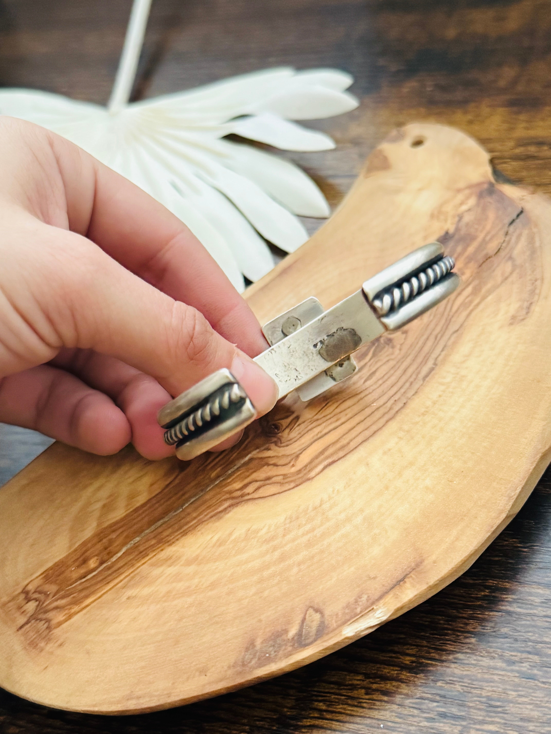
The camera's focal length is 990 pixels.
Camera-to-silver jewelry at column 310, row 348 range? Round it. 8 inches
